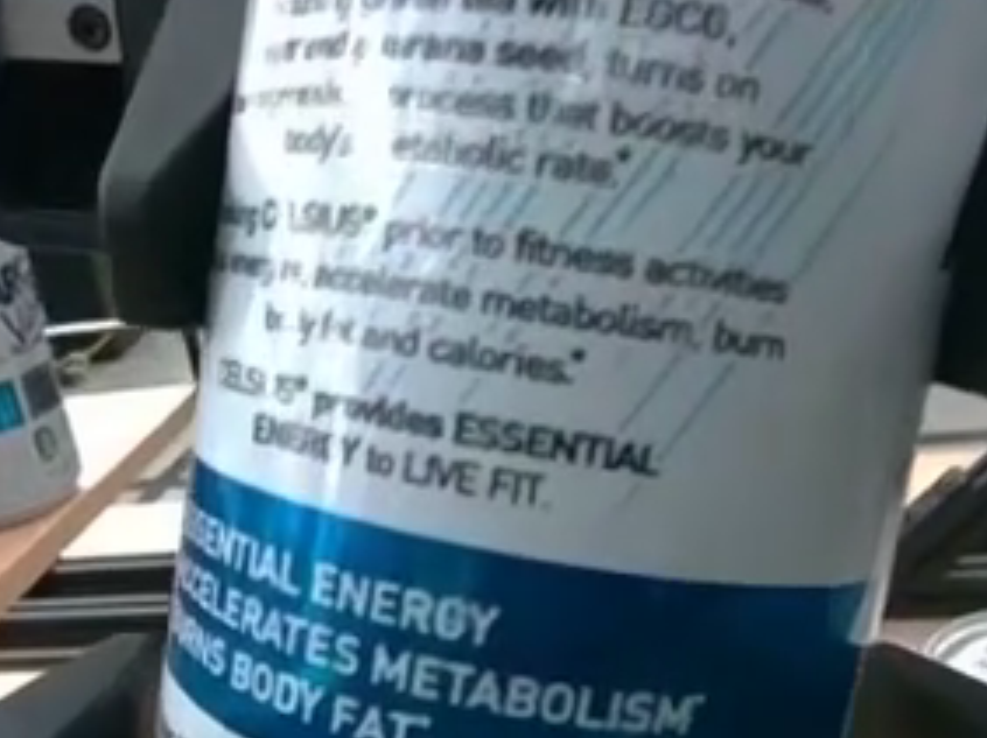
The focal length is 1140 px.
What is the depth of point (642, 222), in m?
0.065
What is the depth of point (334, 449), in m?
0.070
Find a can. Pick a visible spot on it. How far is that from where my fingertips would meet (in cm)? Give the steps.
Where the fingertips would meet: at (507, 687), depth ≈ 11.0 cm
Can: at (551, 449), depth ≈ 6.6 cm
Ahead = object depth − fingertip depth = 6.6 − 11.0 = -4.4 cm
Right of the fingertips ≈ -0.1 cm
Down from the fingertips ≈ -2.1 cm
Distance = √(ahead² + right² + down²) = √((-4.4)² + (-0.1)² + (-2.1)²) = 4.9 cm
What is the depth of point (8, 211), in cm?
14.9
